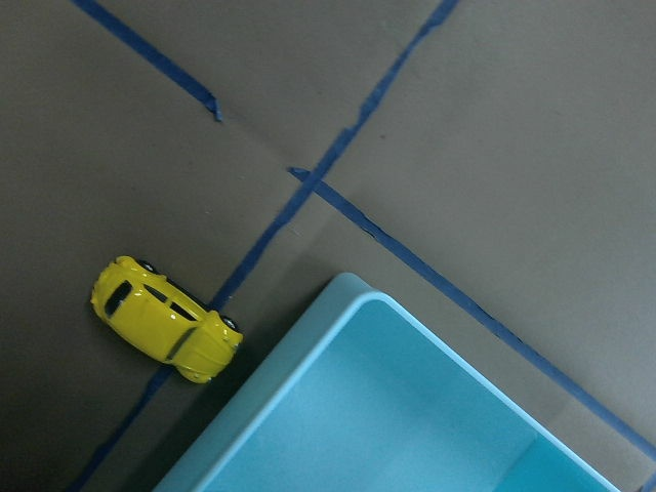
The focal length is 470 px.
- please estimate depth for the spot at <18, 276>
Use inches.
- About 13.0 inches.
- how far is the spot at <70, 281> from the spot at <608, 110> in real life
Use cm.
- About 41.8 centimetres.
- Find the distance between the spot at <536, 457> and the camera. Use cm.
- About 38.3 centimetres.
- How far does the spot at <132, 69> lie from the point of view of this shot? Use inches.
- About 12.5 inches.
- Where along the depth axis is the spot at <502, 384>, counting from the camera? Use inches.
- About 15.3 inches.
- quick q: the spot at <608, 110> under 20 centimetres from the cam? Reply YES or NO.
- NO.
